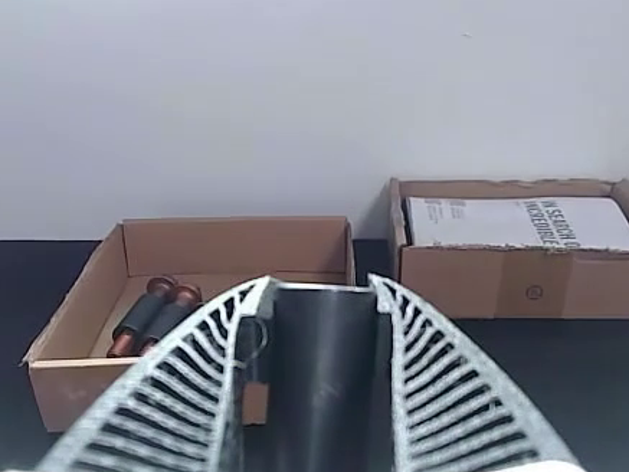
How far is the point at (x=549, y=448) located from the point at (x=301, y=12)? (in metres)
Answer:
0.388 m
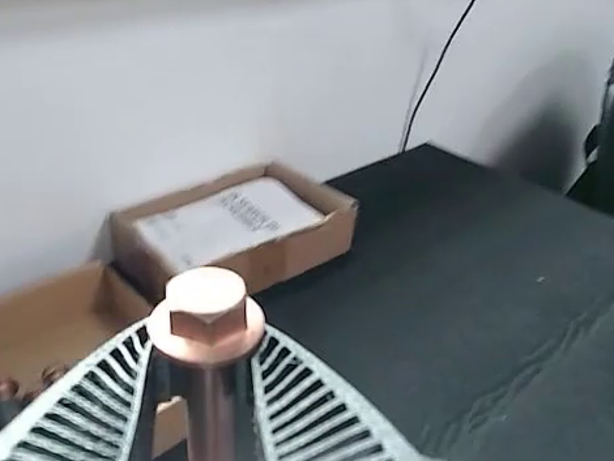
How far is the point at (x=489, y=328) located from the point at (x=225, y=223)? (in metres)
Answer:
0.255 m
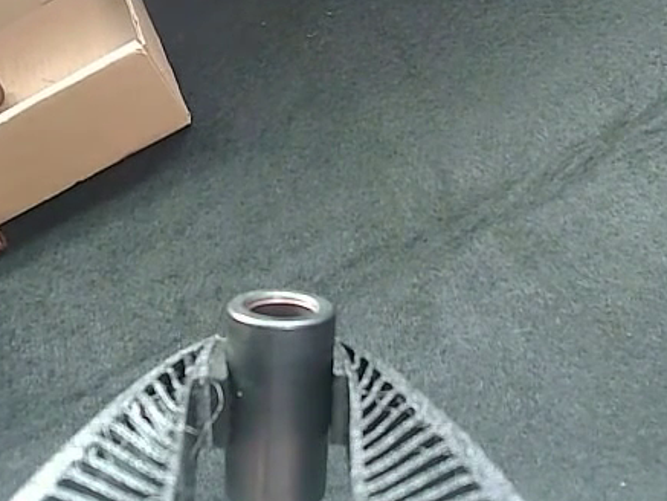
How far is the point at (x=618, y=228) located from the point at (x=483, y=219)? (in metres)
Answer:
0.040 m
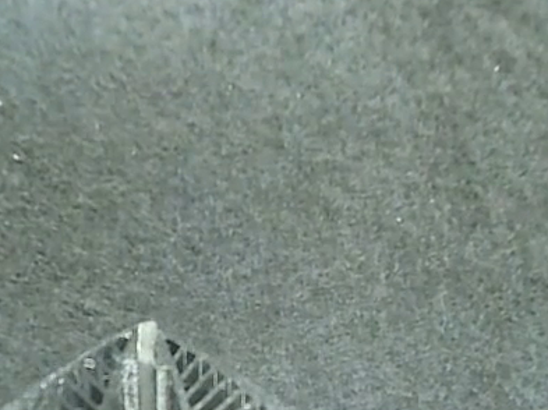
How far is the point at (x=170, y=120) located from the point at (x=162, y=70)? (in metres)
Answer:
0.012 m
